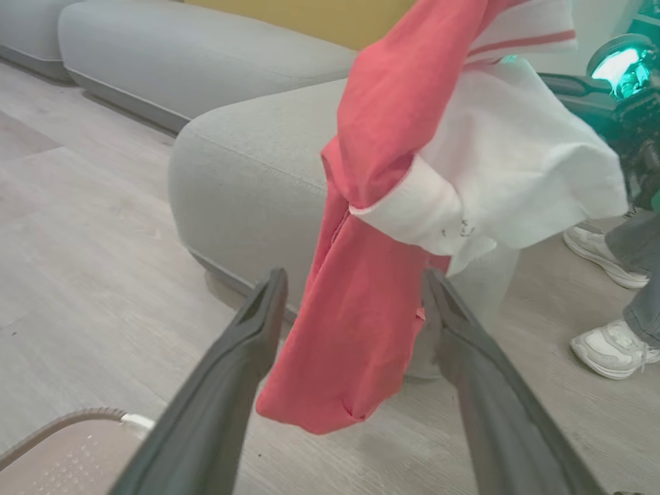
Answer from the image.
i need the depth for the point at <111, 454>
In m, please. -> 0.414
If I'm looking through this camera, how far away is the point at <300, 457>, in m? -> 0.512
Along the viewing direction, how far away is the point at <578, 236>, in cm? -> 99.5
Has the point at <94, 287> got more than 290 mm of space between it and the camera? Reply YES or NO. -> YES
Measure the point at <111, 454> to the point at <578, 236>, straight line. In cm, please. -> 123.7
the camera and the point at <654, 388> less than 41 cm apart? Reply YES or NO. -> NO
